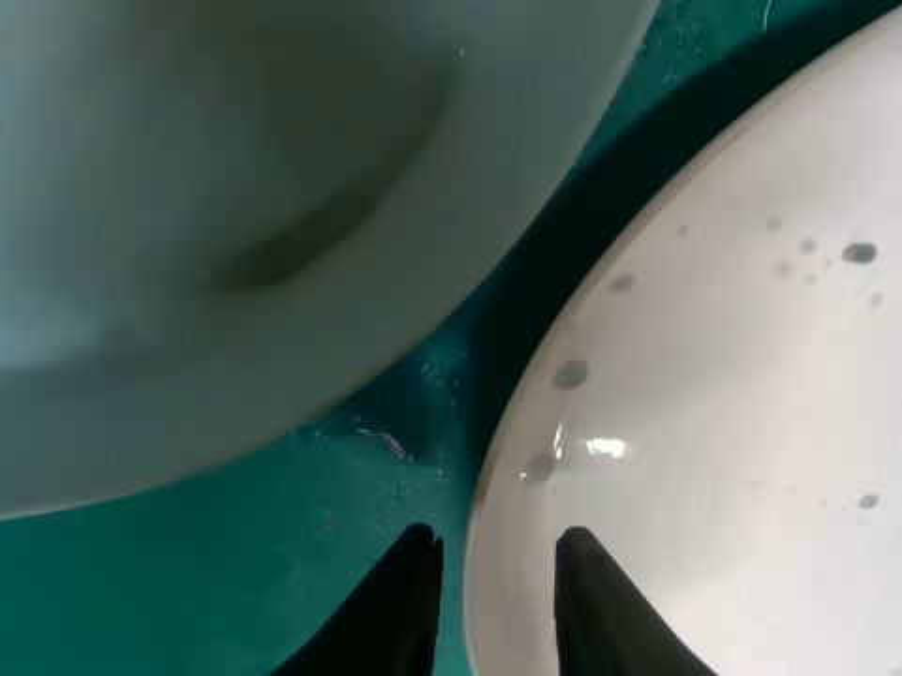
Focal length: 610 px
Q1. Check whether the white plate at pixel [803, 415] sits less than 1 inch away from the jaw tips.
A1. Nope.

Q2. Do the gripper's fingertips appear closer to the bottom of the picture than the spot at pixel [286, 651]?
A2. Nope.

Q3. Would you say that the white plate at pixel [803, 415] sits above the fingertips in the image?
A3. Yep.

